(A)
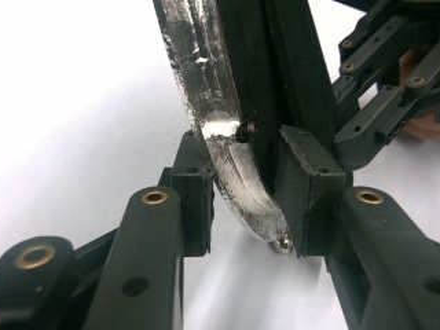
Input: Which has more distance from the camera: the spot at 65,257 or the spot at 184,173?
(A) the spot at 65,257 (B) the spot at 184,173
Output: (B)
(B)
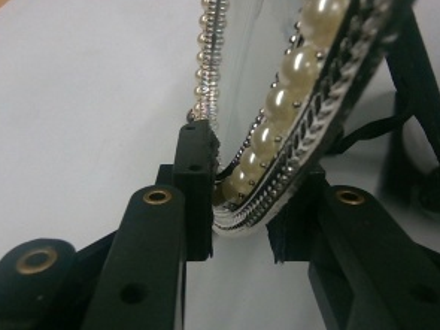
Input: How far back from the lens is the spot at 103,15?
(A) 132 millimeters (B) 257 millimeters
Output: (B)
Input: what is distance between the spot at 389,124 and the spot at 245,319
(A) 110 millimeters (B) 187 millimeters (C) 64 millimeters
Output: (A)
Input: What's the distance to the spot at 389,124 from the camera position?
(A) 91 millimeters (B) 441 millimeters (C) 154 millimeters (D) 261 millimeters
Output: (C)
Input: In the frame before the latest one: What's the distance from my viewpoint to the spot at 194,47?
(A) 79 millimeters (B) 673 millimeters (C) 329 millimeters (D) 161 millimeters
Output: (A)
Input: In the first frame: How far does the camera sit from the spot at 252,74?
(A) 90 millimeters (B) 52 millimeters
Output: (A)
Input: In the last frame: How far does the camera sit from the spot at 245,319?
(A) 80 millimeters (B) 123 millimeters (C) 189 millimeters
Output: (B)
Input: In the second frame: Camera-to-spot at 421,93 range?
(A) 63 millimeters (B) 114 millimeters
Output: (B)
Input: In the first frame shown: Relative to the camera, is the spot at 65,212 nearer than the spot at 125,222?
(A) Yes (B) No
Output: (B)
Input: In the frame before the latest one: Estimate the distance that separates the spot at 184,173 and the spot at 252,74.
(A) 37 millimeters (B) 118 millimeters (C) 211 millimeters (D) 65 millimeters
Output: (A)
